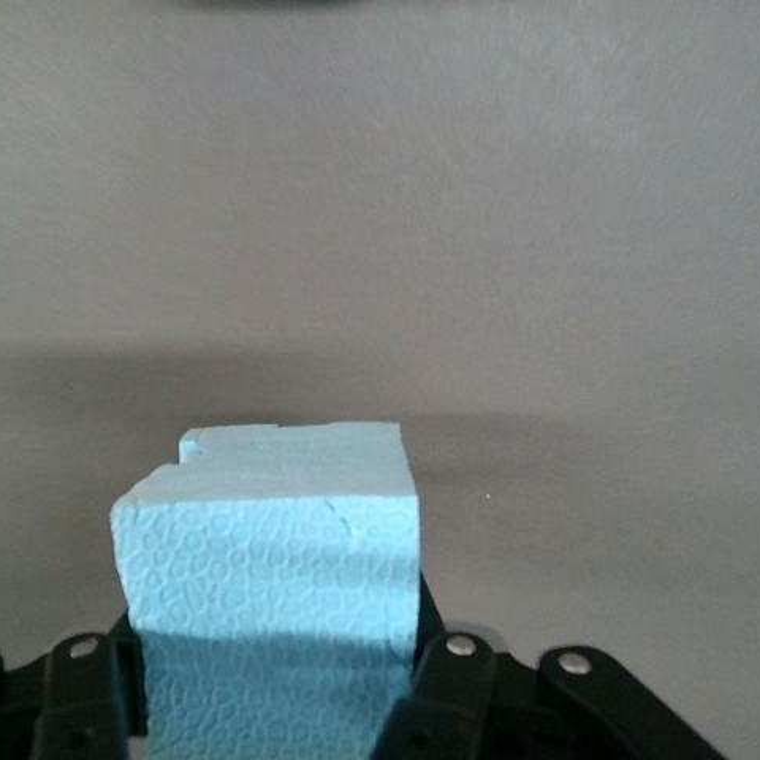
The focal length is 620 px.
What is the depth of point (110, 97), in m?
0.23
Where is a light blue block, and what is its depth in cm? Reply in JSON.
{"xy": [269, 547], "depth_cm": 11.4}
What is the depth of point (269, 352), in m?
0.26
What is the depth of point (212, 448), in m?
0.15
